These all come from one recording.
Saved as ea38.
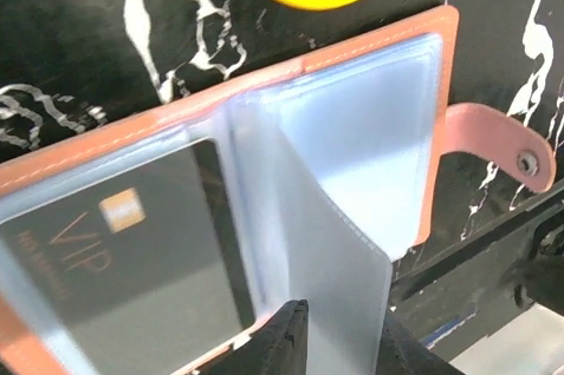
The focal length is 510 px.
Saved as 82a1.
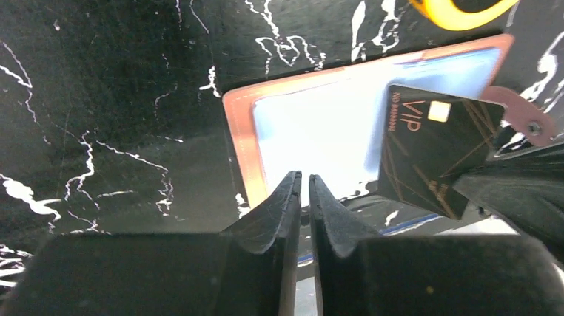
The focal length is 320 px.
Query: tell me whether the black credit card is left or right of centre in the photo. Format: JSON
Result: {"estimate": "right"}
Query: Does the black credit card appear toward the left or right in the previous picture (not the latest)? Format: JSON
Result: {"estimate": "left"}
